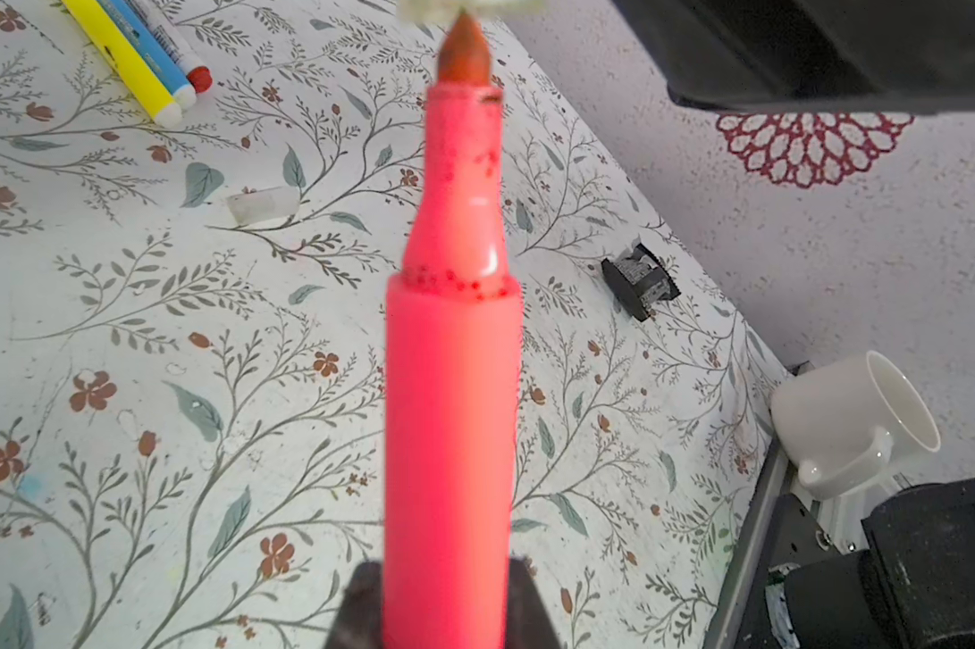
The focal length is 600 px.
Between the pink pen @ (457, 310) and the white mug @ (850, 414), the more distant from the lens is the white mug.
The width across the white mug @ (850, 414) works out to 5 inches.
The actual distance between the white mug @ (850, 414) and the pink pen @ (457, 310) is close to 21 inches.
